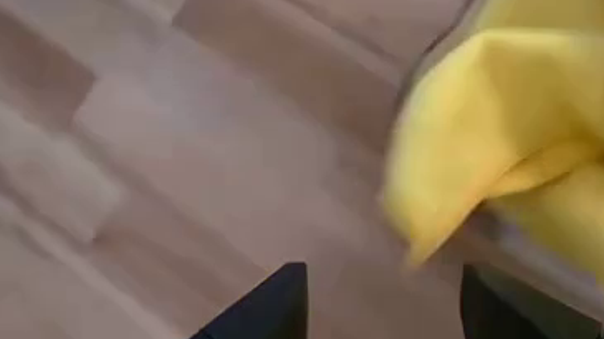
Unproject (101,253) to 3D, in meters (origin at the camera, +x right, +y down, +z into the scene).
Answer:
(-0.107, 0.046, 0.297)

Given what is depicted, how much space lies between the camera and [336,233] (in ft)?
0.881

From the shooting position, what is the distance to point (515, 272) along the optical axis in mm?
247

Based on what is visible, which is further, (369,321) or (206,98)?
(206,98)

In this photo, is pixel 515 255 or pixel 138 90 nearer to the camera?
pixel 515 255

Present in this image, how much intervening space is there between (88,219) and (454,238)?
19.5 cm

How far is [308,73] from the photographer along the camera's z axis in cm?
28.2

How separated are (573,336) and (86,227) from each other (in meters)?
0.278

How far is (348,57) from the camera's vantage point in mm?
278

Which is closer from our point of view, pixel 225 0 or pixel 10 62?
pixel 225 0

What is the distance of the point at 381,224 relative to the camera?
26.4 centimetres

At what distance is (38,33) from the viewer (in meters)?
0.322

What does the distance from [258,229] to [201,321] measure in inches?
2.24

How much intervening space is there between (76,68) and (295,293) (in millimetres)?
269

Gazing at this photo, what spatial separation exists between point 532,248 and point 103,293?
0.222 m

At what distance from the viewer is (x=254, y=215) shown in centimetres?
28.0

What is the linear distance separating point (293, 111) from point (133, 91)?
92 mm

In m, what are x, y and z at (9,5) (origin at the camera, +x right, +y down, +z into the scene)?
(-0.169, -0.095, 0.328)

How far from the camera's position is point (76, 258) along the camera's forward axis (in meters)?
0.300

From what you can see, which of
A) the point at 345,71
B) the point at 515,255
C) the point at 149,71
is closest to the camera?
the point at 515,255

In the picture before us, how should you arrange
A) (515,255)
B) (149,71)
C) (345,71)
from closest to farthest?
1. (515,255)
2. (345,71)
3. (149,71)

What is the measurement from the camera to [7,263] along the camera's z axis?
0.309 metres

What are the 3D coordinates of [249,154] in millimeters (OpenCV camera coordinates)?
(-27, -7, 284)
